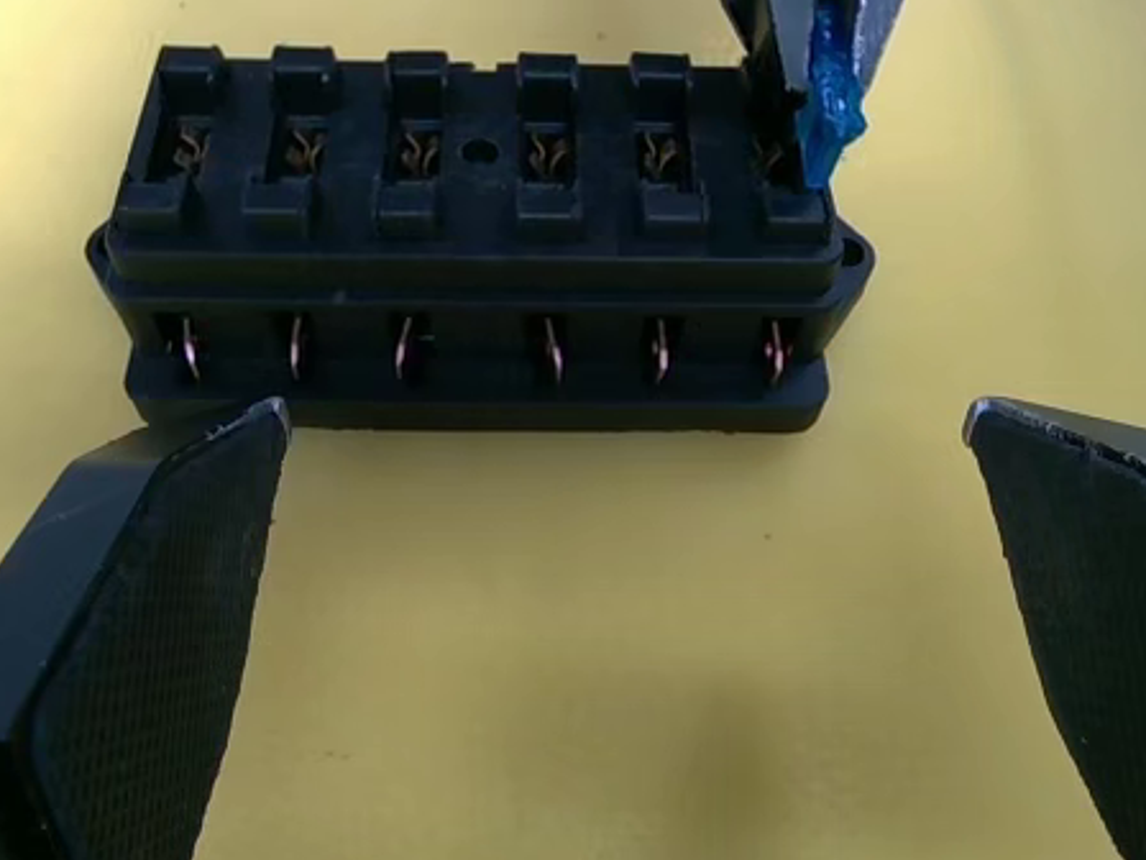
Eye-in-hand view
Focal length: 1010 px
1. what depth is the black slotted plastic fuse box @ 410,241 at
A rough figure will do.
12 centimetres
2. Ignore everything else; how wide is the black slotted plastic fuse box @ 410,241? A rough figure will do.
5 centimetres
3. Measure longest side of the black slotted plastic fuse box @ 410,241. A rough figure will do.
10 centimetres
